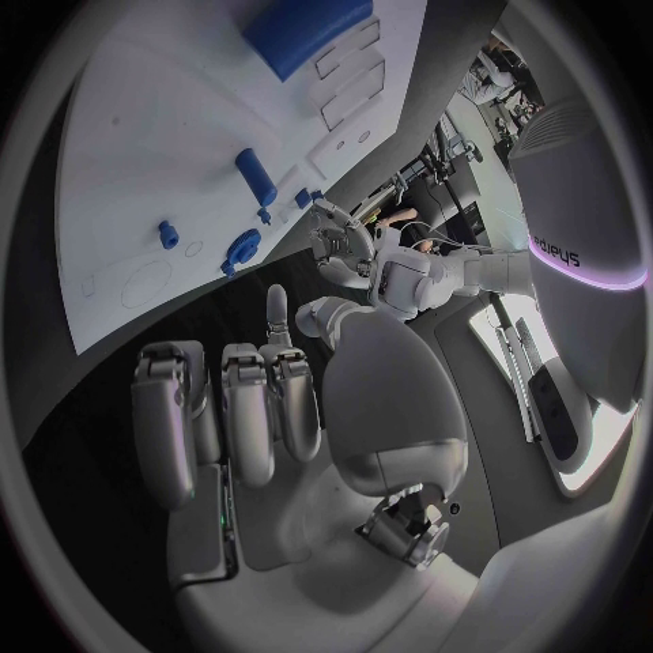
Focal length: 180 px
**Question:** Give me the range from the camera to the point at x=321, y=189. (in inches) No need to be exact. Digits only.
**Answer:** 12

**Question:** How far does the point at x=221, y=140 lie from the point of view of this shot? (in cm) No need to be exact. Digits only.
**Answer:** 8

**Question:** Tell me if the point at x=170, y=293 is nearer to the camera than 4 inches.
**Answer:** Nope

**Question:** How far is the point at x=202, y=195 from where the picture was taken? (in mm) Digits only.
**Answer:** 109

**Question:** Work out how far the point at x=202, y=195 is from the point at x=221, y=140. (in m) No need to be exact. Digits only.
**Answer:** 0.04

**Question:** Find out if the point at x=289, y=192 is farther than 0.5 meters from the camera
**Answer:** Nope

